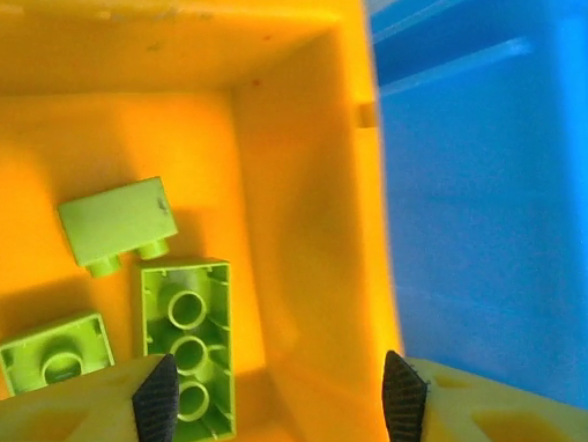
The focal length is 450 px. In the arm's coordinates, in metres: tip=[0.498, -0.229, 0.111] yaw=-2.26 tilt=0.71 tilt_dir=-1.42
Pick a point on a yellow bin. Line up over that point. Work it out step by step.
Yellow bin: at (62, 82)
Where the gripper would land: (180, 320)
Offset right in the image ~ -0.037 m
Offset up in the image ~ 0.077 m
Image right, in the arm's axes = (cos(yaw), sin(yaw)) = (cos(-2.26), sin(-2.26)) = (-0.636, -0.772)
Image up, in the arm's axes = (-sin(yaw), cos(yaw)) = (0.772, -0.636)
Move = offset right * image right + offset up * image up = -0.037 * (-0.636, -0.772) + 0.077 * (0.772, -0.636) = (0.083, -0.020) m
Goal = tip + move = (0.498, -0.229) + (0.083, -0.020) = (0.581, -0.249) m
Length of the move = sqrt(0.083**2 + (-0.020)**2) = 0.085 m
Already lined up (within 0.02 m)? 0.085 >= 0.02, so no
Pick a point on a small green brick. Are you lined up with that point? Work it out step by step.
Small green brick: at (121, 220)
Where the gripper would land: (180, 320)
Offset right in the image ~ -0.021 m
Offset up in the image ~ 0.033 m
Image right, in the arm's axes = (cos(yaw), sin(yaw)) = (cos(-2.26), sin(-2.26)) = (-0.636, -0.772)
Image up, in the arm's axes = (-sin(yaw), cos(yaw)) = (0.772, -0.636)
Move = offset right * image right + offset up * image up = -0.021 * (-0.636, -0.772) + 0.033 * (0.772, -0.636) = (0.039, -0.005) m
Goal = tip + move = (0.498, -0.229) + (0.039, -0.005) = (0.537, -0.234) m
Length of the move = sqrt(0.039**2 + (-0.005)**2) = 0.039 m
Lined up (within 0.02 m)? 0.039 >= 0.02, so no
